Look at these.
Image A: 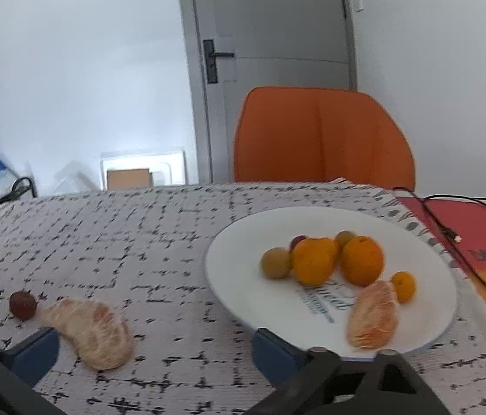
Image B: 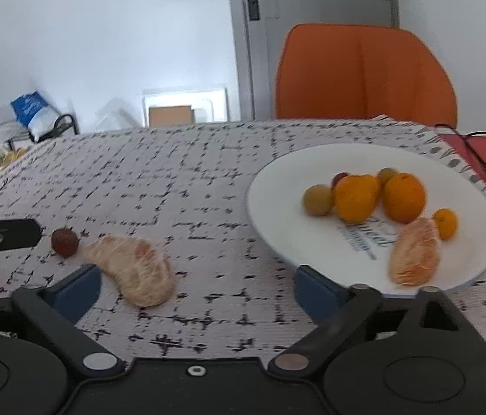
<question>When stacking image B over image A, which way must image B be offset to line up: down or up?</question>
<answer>down</answer>
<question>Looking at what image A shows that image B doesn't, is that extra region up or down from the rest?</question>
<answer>up</answer>
